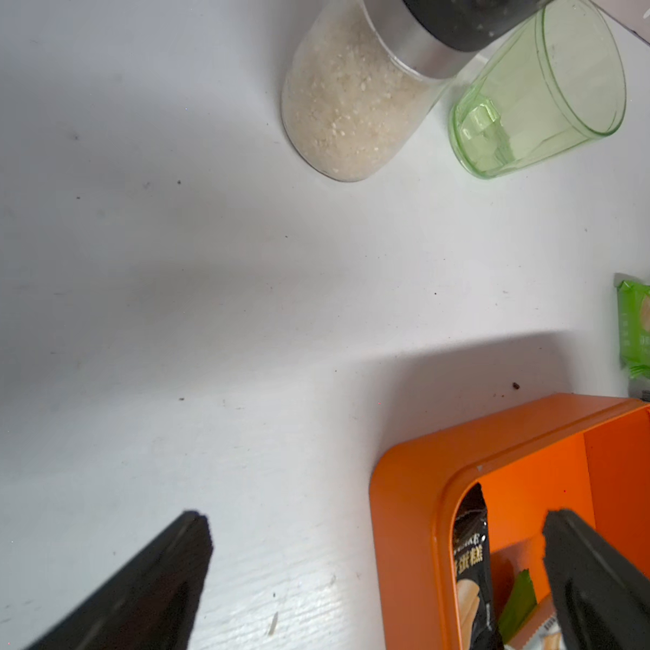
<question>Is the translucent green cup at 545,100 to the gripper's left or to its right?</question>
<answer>Right, no doubt.</answer>
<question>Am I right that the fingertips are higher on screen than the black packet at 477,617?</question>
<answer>Yes.</answer>
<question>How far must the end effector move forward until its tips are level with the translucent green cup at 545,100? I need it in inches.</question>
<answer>5.7 in.</answer>
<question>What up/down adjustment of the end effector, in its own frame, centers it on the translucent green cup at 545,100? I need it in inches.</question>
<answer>It's 3.8 in up.</answer>
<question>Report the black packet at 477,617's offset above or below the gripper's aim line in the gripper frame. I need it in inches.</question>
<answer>Move 4.4 in down.</answer>
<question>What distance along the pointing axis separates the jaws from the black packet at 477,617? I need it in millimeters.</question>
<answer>34 mm in the pointing direction.</answer>
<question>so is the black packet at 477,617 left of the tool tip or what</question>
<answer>no</answer>
